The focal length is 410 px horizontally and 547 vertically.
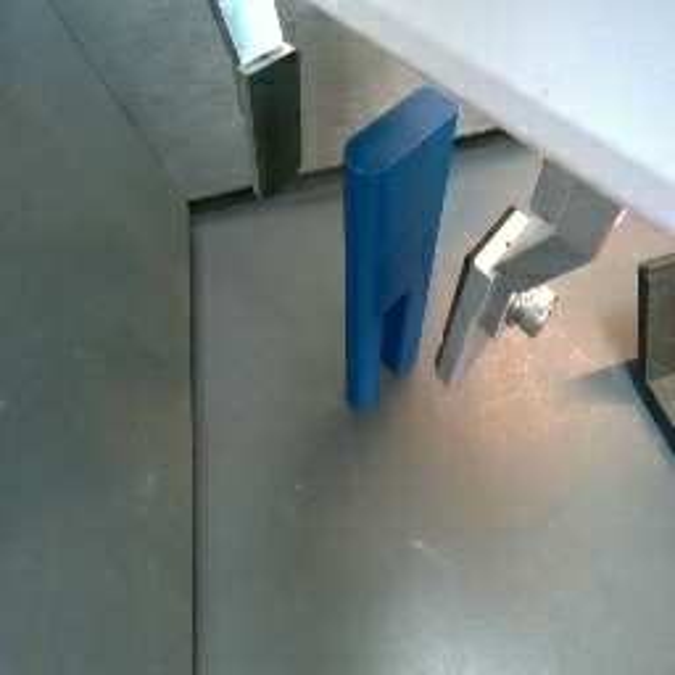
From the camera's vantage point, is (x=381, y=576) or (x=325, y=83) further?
(x=325, y=83)

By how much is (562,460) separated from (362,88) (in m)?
0.192

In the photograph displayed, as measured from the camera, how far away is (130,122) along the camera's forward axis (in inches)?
9.39

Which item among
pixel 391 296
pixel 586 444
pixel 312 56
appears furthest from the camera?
pixel 312 56

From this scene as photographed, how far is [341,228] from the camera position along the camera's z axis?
24.8 centimetres

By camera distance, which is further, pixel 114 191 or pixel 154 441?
pixel 114 191

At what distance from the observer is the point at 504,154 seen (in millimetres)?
273

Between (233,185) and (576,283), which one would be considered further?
(233,185)

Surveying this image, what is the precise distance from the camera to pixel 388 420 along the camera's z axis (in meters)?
0.190

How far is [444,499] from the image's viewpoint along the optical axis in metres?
0.173

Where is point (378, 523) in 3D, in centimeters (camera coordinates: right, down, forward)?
(2.0, 5.7, 17.0)

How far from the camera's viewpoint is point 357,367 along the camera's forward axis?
0.172 m

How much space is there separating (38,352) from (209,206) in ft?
0.444

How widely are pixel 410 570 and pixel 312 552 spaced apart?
39 millimetres

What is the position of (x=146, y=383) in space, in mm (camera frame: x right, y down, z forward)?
(-78, 14, 175)

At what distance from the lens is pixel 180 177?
0.249 meters

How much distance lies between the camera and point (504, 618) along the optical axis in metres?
0.153

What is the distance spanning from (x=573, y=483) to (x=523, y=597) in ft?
0.146

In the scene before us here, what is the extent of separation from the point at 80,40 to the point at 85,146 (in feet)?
0.219

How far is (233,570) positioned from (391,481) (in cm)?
7.0

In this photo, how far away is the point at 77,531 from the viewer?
0.434ft

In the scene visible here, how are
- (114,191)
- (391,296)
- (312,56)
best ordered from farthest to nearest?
1. (312,56)
2. (114,191)
3. (391,296)

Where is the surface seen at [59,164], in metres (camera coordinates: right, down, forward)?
(-0.124, -0.060, 0.187)
